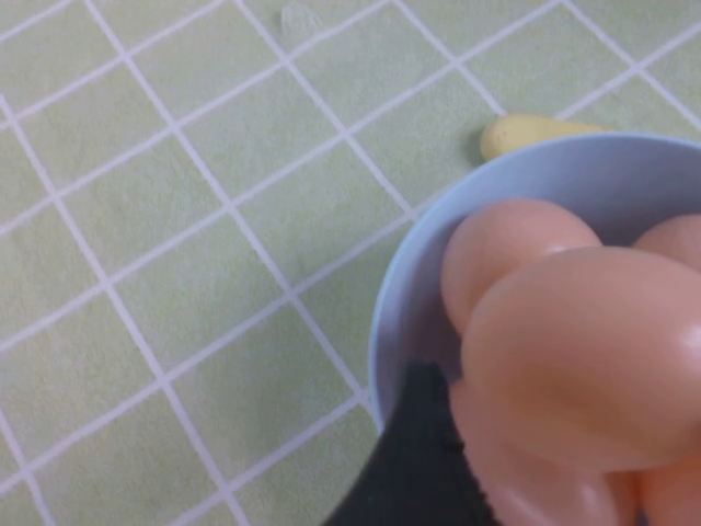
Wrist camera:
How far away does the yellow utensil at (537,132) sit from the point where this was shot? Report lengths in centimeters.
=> 23.6
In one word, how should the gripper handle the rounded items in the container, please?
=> Gently
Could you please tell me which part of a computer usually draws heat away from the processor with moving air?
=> The cooling fan
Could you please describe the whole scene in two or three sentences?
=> A light blue bowl holding several brownish-pink eggs sits on a pale green surface with a grid of light lines. A yellow object with a rounded end is partly hidden behind the bowl. A dark, blurry shape, probably part of the gripper, is at the bottom edge.
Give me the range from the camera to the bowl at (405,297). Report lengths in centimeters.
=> 17.7
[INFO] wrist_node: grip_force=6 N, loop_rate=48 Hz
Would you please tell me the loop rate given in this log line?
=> 48 Hz
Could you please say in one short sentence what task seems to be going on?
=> The gripper seems to be picking up or placing eggs at a bowl.
